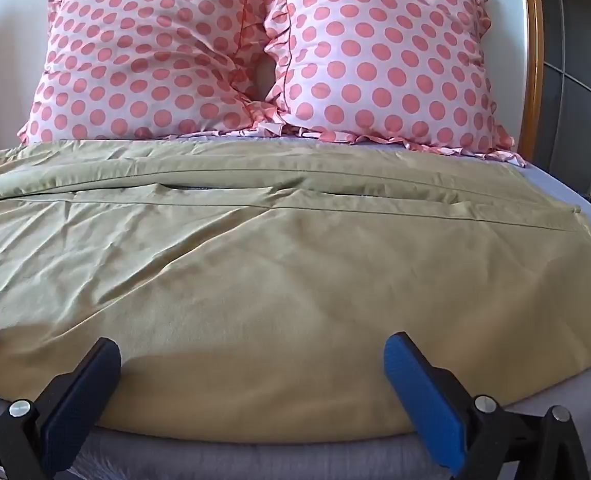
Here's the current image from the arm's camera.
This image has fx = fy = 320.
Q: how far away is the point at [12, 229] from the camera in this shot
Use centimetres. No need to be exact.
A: 19 centimetres
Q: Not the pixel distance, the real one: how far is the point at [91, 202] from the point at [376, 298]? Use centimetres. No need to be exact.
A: 24 centimetres
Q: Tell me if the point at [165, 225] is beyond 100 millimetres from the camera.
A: yep
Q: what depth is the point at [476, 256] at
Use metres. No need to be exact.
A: 0.19 metres
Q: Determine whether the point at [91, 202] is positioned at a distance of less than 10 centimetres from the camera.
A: nope
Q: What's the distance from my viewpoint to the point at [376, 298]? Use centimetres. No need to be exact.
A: 15 centimetres
